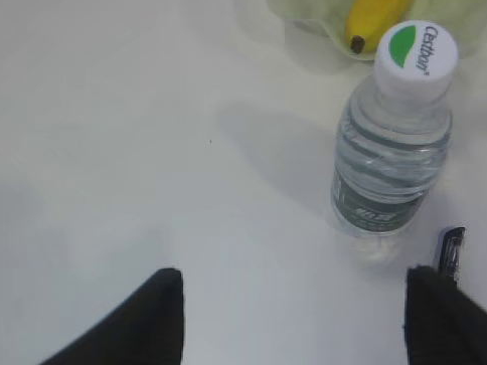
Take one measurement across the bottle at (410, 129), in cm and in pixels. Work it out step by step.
Physical size ≈ 5.4 cm
Edges: (339, 122), (450, 134)
Size in pixels = √((450 - 339)² + (134 - 122)²) = 112 px
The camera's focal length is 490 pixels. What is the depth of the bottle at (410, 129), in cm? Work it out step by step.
Distance = focal length · physical size / size in pixels = 490 · 5.4 / 112 = 23.6 cm
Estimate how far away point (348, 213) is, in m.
0.314
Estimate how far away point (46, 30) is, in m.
0.439
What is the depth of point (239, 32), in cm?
43.1
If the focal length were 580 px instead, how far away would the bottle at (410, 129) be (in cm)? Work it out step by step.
Distance = focal length · physical size / size in pixels = 580 · 5.4 / 112 = 28.0 cm
